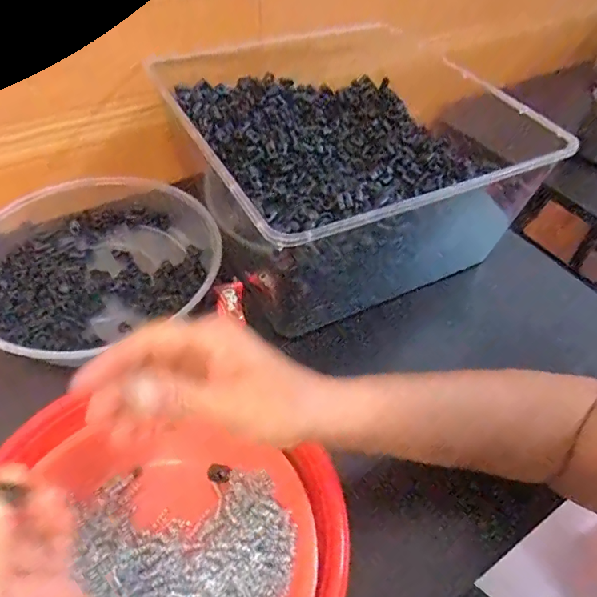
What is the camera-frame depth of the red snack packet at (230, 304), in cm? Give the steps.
Edges: (239, 280), (239, 320)
True size across the line of sight ≈ 3.8 cm
Size in pixels = 320 - 280 = 40 px
Focal length ≈ 480 px
Distance = focal length · true size / size in pixels = 480 · 3.8 / 40 = 45.6 cm
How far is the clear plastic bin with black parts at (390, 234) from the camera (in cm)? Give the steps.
Edges: (235, 269), (573, 135)
True size across the line of sight ≈ 38.8 cm
Size in pixels = √((573 - 235)² + (269 - 135)²) = 364 px
Distance = focal length · true size / size in pixels = 480 · 38.8 / 364 = 51.2 cm
